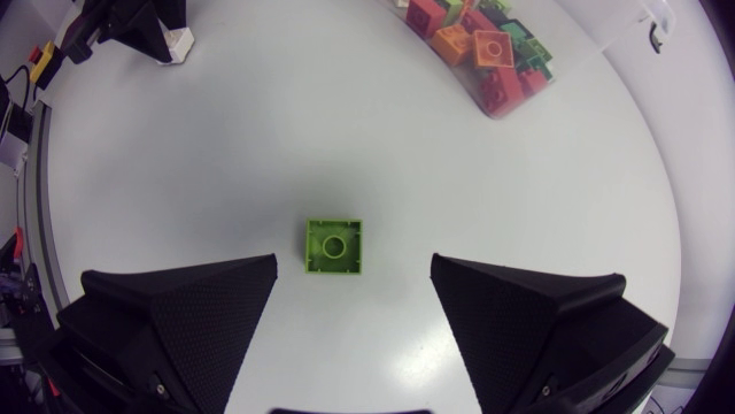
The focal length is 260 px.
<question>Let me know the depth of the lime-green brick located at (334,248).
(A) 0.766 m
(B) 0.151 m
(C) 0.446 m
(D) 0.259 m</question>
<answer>(B)</answer>
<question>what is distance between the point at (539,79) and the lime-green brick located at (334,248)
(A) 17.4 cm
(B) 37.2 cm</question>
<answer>(A)</answer>
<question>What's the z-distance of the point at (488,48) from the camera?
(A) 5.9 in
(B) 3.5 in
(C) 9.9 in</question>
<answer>(A)</answer>
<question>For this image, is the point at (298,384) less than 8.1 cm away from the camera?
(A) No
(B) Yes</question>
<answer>(A)</answer>
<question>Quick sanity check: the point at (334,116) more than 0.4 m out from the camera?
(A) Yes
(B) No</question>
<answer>(B)</answer>
